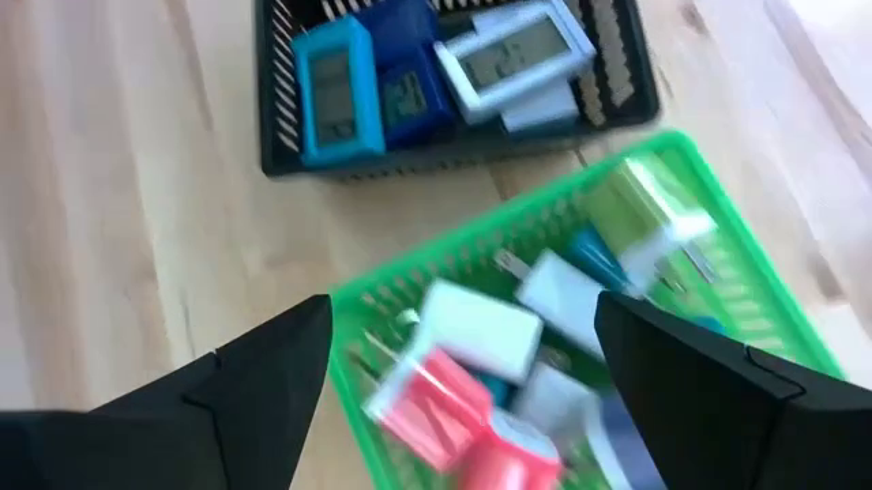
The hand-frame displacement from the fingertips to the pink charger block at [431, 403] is 1.2 centimetres to the left, 4.4 centimetres down and 2.0 centimetres forward.
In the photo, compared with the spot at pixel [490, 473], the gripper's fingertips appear higher.
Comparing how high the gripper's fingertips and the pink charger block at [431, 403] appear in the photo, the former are higher.
